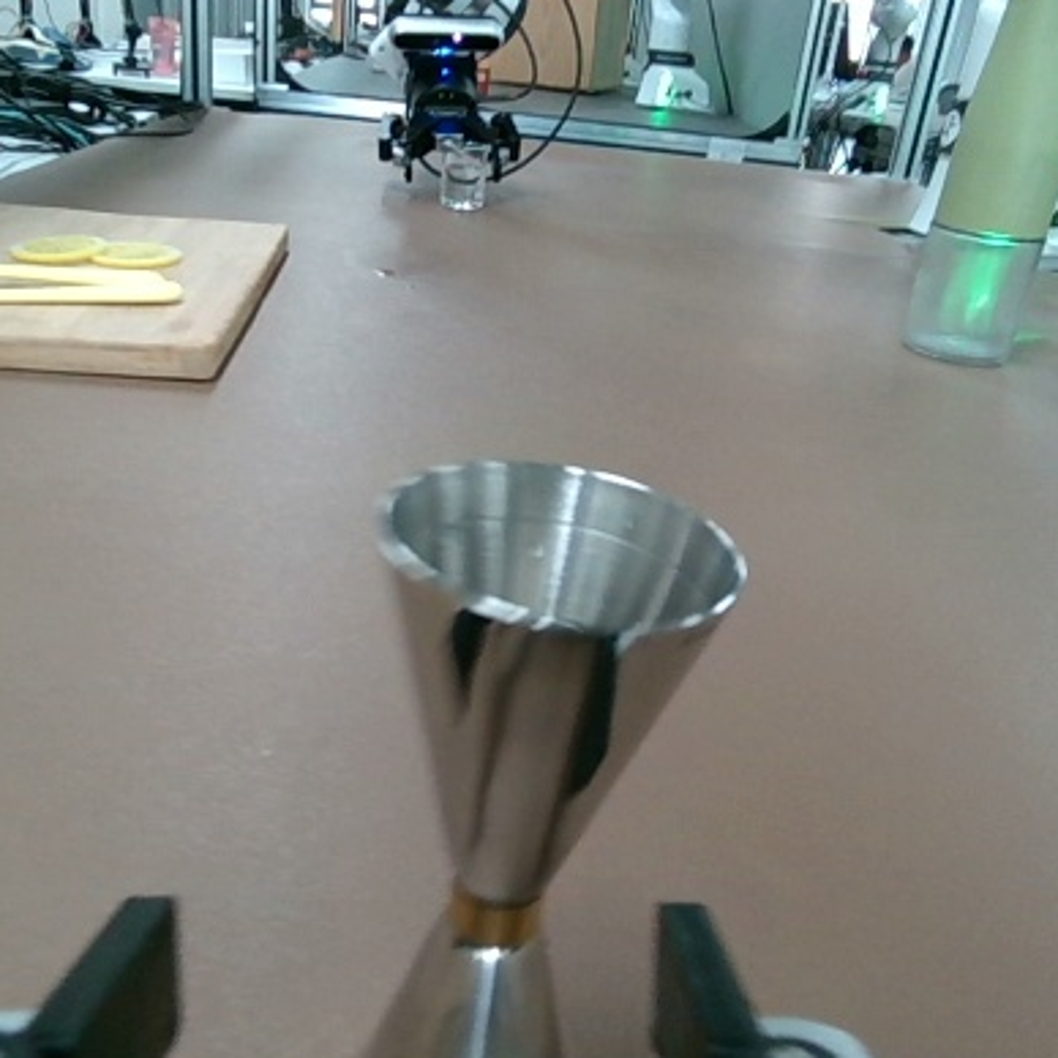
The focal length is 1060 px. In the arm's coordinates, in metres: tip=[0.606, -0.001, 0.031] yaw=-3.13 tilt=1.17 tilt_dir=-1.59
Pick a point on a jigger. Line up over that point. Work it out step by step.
Jigger: pixel (563, 590)
Where the gripper would land: (417, 940)
Error right in the image ~ 0.019 m
Error up in the image ~ 0.025 m
Image right, in the arm's axes = (cos(yaw), sin(yaw)) = (cos(-3.13), sin(-3.13)) = (-1.000, -0.012)
Image up, in the arm's axes = (-sin(yaw), cos(yaw)) = (0.012, -1.000)
Move = error right * image right + error up * image up = 0.019 * (-1.000, -0.012) + 0.025 * (0.012, -1.000) = (-0.019, -0.025) m
Goal = tip + move = (0.606, -0.001) + (-0.019, -0.025) = (0.587, -0.026) m
Length of the move = sqrt((-0.019)**2 + (-0.025)**2) = 0.031 m
Lined up already (within 0.02 m)? 0.031 >= 0.02, so no
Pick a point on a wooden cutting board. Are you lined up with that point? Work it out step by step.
Wooden cutting board: pixel (181, 339)
Where the gripper would land: (417, 940)
Error right in the image ~ -0.135 m
Error up in the image ~ 0.390 m
Image right, in the arm's axes = (cos(yaw), sin(yaw)) = (cos(-3.13), sin(-3.13)) = (-1.000, -0.012)
Image up, in the arm's axes = (-sin(yaw), cos(yaw)) = (0.012, -1.000)
Move = error right * image right + error up * image up = -0.135 * (-1.000, -0.012) + 0.390 * (0.012, -1.000) = (0.140, -0.388) m
Goal = tip + move = (0.606, -0.001) + (0.140, -0.388) = (0.746, -0.389) m
Length of the move = sqrt(0.140**2 + (-0.388)**2) = 0.412 m
Lined up (within 0.02 m)? 0.412 >= 0.02, so no
